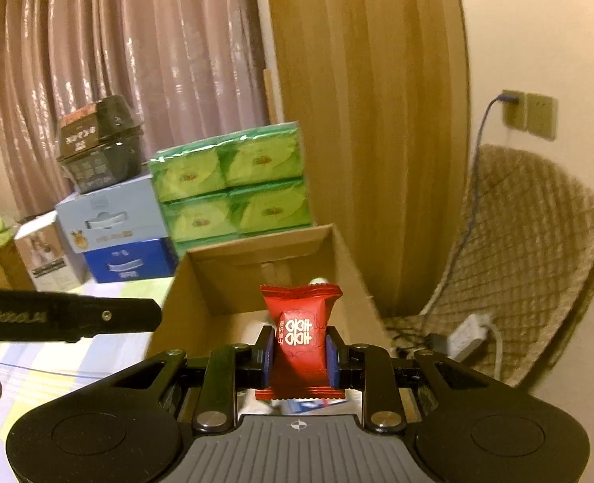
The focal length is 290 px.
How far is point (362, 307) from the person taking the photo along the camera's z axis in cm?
28.4

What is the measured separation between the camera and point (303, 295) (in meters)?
0.142

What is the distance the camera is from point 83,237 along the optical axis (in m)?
0.531

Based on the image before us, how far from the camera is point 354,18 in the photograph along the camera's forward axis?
0.535 metres

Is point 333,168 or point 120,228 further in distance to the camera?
point 333,168

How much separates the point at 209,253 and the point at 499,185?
609 mm

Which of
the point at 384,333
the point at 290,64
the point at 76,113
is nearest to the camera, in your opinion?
the point at 384,333

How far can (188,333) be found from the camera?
13.52 inches

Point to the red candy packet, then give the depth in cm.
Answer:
(299, 337), 12.6 cm

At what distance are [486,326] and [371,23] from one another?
746mm

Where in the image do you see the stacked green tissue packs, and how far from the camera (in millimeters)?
[232,186], 484 millimeters

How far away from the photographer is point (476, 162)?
61.0cm

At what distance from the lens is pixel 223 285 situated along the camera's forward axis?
43.1cm

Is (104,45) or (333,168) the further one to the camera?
(104,45)

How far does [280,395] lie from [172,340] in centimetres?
22.0

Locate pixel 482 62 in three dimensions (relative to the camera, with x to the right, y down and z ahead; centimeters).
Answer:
(46.2, -46.2, 53.9)

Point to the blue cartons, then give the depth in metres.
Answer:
[113,229], 0.528 metres

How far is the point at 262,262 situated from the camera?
0.418 meters

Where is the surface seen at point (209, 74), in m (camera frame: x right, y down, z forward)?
(-0.429, -0.832, 1.265)

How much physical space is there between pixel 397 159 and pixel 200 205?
1.641 feet
